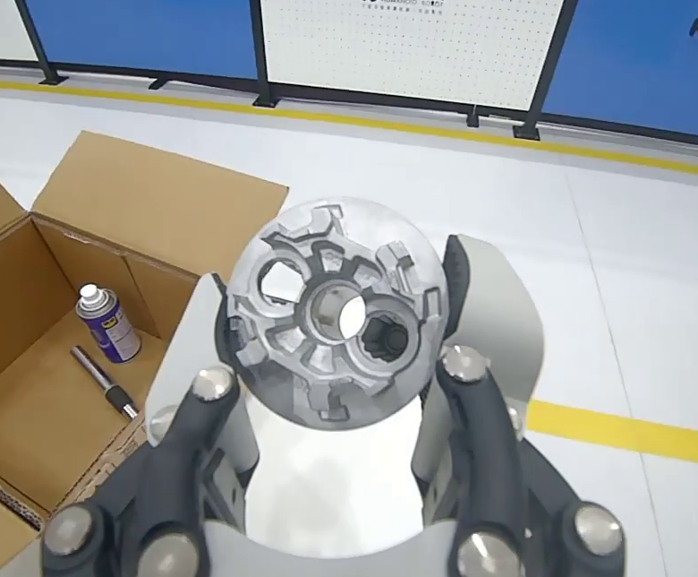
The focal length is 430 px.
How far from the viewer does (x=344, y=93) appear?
2263mm

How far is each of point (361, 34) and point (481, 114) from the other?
78.3cm

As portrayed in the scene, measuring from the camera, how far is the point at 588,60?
1.962m

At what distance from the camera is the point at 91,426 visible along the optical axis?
0.495m

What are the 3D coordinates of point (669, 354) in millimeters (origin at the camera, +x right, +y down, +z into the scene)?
(984, 213, 1306)

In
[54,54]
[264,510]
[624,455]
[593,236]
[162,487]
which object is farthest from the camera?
[54,54]

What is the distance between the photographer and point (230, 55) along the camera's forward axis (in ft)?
6.984

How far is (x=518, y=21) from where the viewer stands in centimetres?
189.7

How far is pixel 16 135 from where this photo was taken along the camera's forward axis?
1.973 m

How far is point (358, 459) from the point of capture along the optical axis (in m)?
0.472

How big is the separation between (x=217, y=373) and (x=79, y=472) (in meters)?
0.483

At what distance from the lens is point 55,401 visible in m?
0.512

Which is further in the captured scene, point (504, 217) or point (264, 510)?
point (504, 217)

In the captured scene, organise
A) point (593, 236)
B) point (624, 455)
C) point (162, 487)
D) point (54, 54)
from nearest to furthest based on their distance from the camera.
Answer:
1. point (162, 487)
2. point (624, 455)
3. point (593, 236)
4. point (54, 54)

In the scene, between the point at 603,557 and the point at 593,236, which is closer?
the point at 603,557

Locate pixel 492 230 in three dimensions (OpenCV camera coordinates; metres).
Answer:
(0.561, -0.210, 1.682)

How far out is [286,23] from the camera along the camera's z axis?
79.75 inches

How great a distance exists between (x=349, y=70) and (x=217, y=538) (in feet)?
7.886

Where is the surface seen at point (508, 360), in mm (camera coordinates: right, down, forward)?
(35, 17, 97)

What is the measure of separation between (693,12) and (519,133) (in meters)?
0.911

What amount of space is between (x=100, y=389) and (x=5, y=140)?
6.937 ft

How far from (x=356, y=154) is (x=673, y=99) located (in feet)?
5.320

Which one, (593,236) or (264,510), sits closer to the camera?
(264,510)
